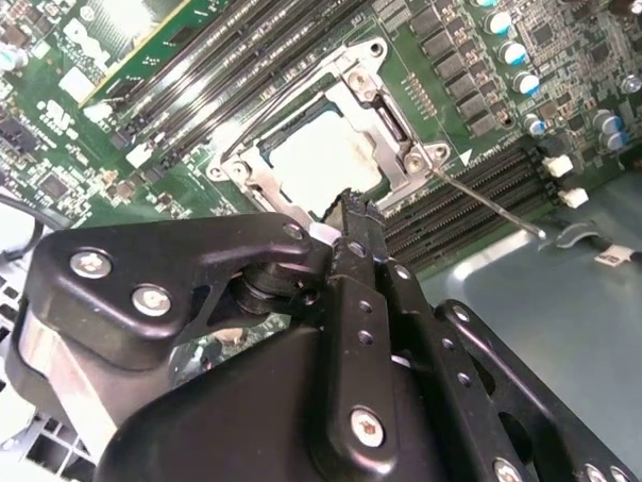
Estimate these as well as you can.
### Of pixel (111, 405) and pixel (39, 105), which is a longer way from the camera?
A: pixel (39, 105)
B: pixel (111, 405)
A

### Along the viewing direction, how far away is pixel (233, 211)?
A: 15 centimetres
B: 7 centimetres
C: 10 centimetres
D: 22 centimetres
D

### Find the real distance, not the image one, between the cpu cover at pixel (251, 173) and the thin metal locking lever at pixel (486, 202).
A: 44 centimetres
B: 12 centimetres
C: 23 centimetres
B

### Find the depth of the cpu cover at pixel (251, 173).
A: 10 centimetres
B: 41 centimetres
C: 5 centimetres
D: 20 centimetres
D

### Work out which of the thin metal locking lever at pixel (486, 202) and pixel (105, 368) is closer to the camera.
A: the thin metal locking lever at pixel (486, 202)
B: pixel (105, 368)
B

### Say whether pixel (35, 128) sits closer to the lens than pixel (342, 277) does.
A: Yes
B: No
B

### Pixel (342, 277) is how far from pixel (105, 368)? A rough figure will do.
5 centimetres

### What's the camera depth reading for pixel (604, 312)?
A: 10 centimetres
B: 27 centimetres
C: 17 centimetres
C

